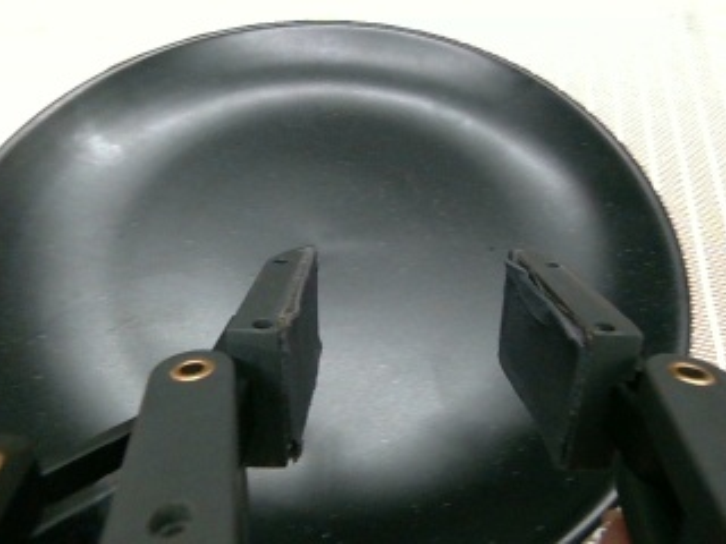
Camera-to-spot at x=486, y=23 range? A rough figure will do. 10 in.
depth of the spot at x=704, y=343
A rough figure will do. 6 in.
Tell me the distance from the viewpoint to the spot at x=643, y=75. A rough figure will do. 9 in.
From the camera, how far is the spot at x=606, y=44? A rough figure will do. 10 in.
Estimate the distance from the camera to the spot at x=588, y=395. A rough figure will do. 3 in.
